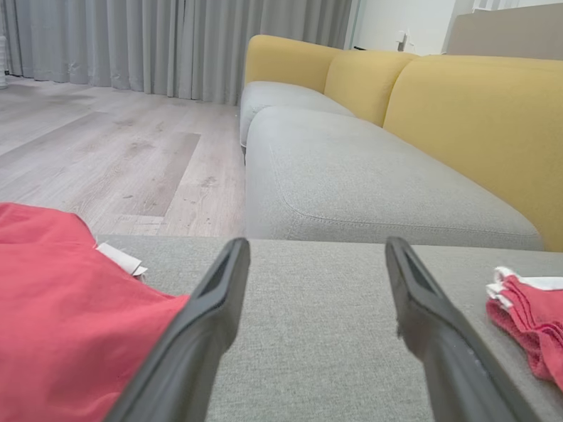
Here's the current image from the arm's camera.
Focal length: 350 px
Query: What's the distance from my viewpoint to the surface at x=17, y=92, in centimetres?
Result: Roughly 258.0 centimetres from the viewpoint.
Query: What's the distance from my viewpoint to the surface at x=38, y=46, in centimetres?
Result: Roughly 308.5 centimetres from the viewpoint.
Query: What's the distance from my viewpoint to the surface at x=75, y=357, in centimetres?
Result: Roughly 15.8 centimetres from the viewpoint.
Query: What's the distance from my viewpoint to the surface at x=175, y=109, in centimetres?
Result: Roughly 283.9 centimetres from the viewpoint.
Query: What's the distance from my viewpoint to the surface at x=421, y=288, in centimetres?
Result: Roughly 8.2 centimetres from the viewpoint.
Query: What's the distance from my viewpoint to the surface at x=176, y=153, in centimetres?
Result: Roughly 182.5 centimetres from the viewpoint.
